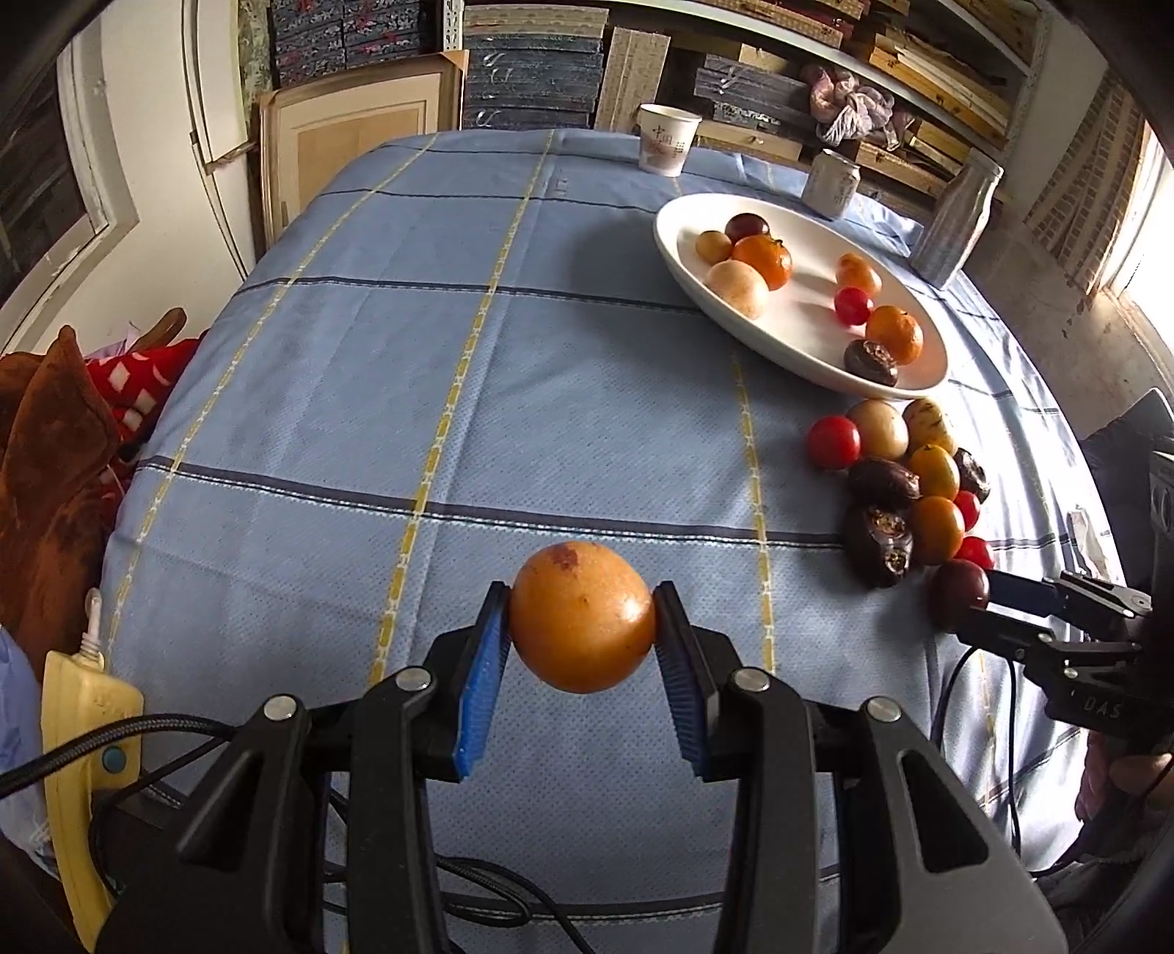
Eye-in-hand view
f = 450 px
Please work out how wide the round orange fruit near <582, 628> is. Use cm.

Just about 3.9 cm.

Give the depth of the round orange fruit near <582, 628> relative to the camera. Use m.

Estimated at 0.100 m.

